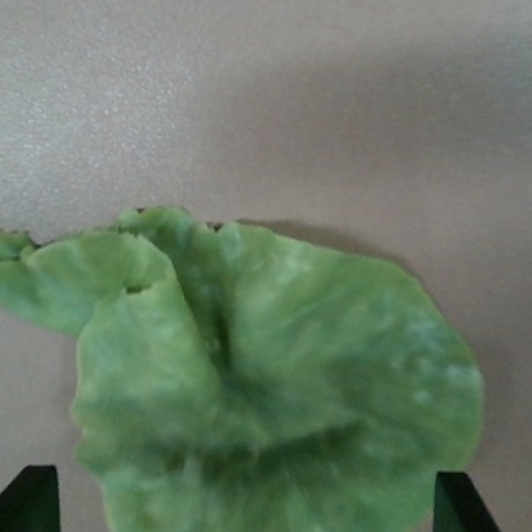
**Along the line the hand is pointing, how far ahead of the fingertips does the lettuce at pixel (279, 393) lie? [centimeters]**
1.4 centimeters

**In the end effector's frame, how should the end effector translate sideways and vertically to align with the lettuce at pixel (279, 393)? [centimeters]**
0.8 centimeters right, 2.5 centimeters up

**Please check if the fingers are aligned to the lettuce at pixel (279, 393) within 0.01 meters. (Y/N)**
N

